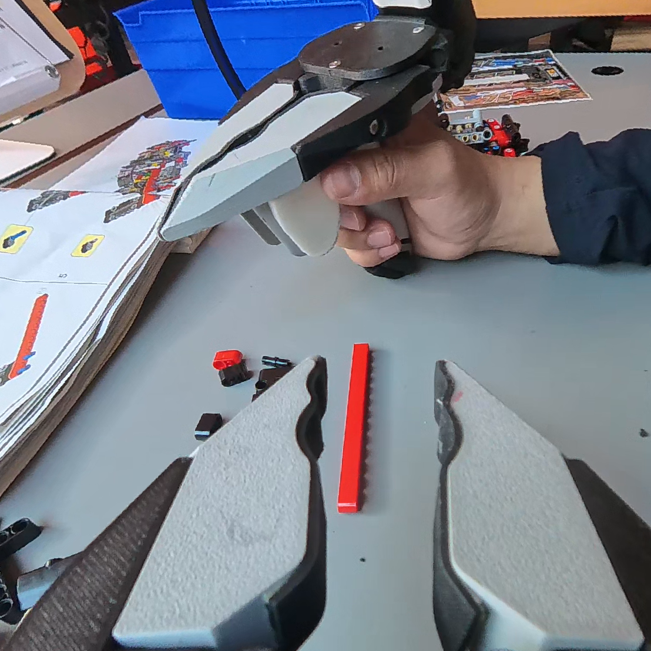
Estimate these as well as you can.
> Which is nearer to the camera, would you say: point (241, 66) or the black pin @ (275, 362)?
The black pin @ (275, 362).
> Please tell me the depth of the blue bin @ (245, 38) as seen from the camera. Say it as you would aloud.
Fifty-four centimetres.
> The small red-and-black connector @ (227, 366) or the long red toothed beam @ (354, 429), farther from camera?
The small red-and-black connector.
> Please tell me the depth of the grey table @ (520, 331) as seen from the camera. Say it as you would aloud.
Twenty-six centimetres.
> Estimate depth: point (345, 492). Say it as you would aloud.
Nineteen centimetres.
